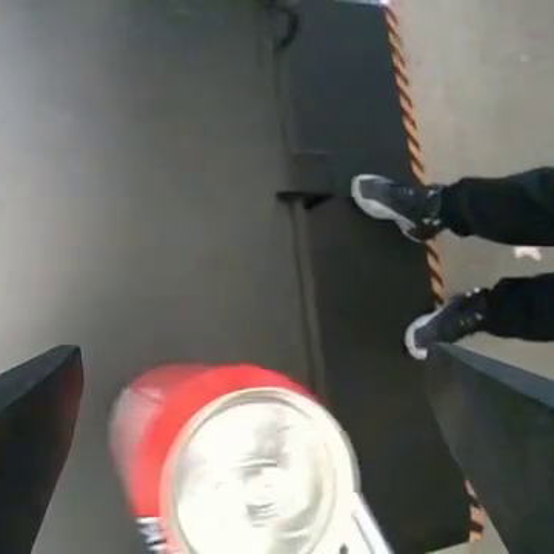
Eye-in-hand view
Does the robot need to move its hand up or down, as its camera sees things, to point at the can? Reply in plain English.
In the wrist camera frame, the gripper points at the can by going down.

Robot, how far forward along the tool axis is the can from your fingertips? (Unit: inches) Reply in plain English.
Looking down the gripper's axis, the fingertips are behind the can by 0.5 inches.

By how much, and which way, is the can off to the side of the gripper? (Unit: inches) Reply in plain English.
In the left-right direction, the can is displaced from the claw by 0.2 inches to the left.

